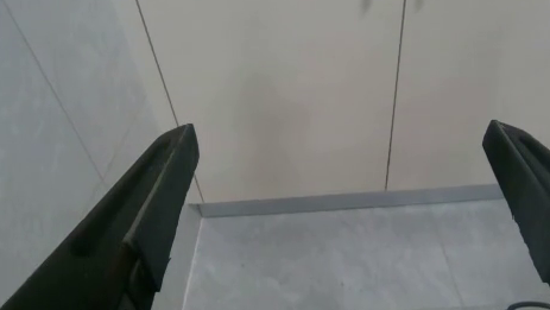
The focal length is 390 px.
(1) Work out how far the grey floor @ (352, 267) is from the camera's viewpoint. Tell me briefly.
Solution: Roughly 85 cm from the viewpoint.
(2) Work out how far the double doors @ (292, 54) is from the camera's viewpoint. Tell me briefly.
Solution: Roughly 65 cm from the viewpoint.
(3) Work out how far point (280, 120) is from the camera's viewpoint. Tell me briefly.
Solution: Roughly 74 cm from the viewpoint.
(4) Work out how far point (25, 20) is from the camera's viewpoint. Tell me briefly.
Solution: Roughly 44 cm from the viewpoint.
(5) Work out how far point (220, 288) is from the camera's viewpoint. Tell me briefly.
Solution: Roughly 84 cm from the viewpoint.
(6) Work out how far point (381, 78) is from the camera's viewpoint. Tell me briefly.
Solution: Roughly 68 cm from the viewpoint.
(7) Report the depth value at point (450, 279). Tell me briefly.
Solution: It's about 79 cm away.
